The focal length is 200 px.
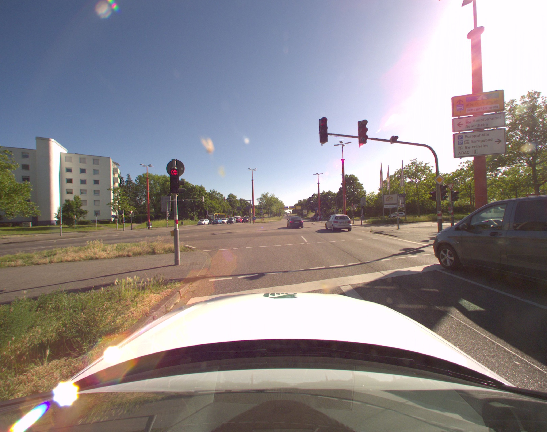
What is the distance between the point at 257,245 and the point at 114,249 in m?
6.75

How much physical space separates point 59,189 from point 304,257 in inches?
2800

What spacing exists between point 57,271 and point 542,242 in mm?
12149

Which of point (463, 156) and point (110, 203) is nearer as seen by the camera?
point (463, 156)

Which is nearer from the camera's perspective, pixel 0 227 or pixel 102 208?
pixel 0 227

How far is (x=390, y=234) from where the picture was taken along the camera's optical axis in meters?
15.1

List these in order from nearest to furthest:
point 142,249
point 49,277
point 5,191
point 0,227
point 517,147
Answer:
1. point 49,277
2. point 142,249
3. point 517,147
4. point 5,191
5. point 0,227

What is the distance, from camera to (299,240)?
1258cm

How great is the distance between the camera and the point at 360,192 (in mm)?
61310

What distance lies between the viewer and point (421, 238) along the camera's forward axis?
12691 mm

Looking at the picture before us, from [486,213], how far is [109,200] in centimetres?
7333

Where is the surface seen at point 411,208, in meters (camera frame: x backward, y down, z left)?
(-70.45, -2.23, -46.08)

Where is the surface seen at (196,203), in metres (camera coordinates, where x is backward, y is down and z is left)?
(-63.24, -3.46, 24.95)

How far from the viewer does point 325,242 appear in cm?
1166

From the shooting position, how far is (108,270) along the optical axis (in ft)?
21.2

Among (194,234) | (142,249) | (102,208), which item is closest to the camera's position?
(142,249)

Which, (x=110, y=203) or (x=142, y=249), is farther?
(x=110, y=203)

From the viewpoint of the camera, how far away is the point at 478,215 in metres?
5.00

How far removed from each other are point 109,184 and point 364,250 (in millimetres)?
70470

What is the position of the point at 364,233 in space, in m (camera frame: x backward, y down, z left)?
(-16.92, 1.50, -7.17)

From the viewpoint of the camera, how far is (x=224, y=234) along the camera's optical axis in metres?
18.4

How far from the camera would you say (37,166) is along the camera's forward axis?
155 ft

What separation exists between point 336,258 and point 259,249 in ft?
12.3
